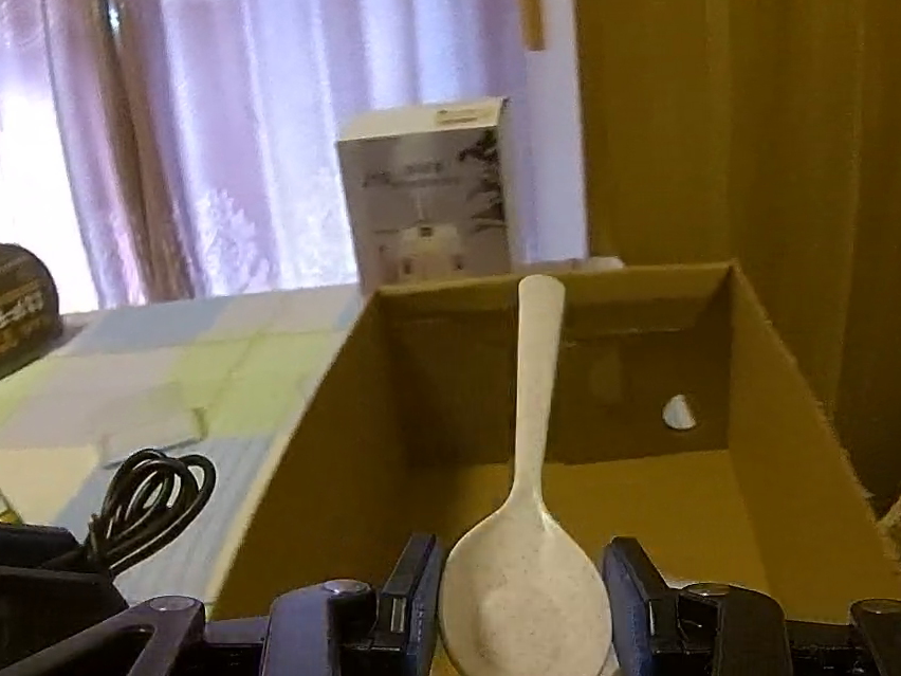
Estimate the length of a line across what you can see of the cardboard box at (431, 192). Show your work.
Real size ≈ 13.6 cm
Opposite edges: (347, 204), (510, 182)
Size in the image = √((510 - 347)² + (204 - 182)²) = 164 px
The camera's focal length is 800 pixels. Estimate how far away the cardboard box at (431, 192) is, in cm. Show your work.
Depth = focal length × real size / size in the image = 800 × 13.6 / 164 = 66.3 cm
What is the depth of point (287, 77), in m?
1.496
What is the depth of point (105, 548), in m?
0.161
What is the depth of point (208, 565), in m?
0.442
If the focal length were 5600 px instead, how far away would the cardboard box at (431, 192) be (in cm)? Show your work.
Depth = focal length × real size / size in the image = 5600 × 13.6 / 164 = 464.4 cm
